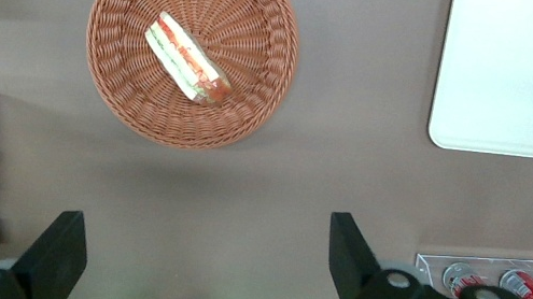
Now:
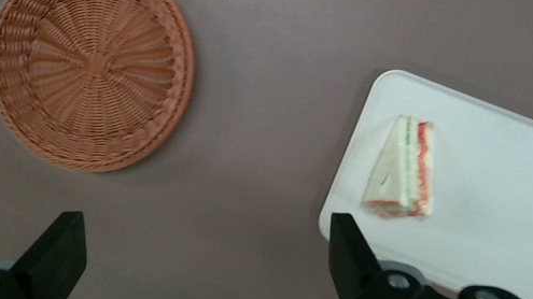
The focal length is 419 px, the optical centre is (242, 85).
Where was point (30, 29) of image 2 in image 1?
[118, 27]
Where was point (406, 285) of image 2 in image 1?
on the gripper
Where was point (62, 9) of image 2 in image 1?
out of view
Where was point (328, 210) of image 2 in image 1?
[435, 122]
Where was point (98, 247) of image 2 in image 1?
[234, 212]
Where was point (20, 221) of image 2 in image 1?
[155, 209]
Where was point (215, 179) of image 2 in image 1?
[328, 122]
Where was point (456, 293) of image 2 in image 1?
out of view
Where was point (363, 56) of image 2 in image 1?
out of view
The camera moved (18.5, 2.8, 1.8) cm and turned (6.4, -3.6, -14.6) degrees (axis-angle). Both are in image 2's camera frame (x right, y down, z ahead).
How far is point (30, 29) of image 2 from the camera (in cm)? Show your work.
In image 1: (118, 27)
Lens distortion: small
With the camera's turn undone = (118, 27) rotated by (-6.4, 3.6, 14.6) degrees = (159, 49)
Parallax in x = 159 − 30 = 129 px
Pixels from centre = 159 − 242 = -83 px
Depth = (focal length × move right − pixels from centre × move ahead) / parallax = (419 × 18.5 − (-83) × 1.8) / 129 = (7751.5 − (-149.4)) / 129 = 7900.9 / 129 = 61.2 cm
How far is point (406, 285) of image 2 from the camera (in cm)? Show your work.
In image 1: it moves with the camera, so can't triangulate
Depth by eye ≈ 10.1 cm
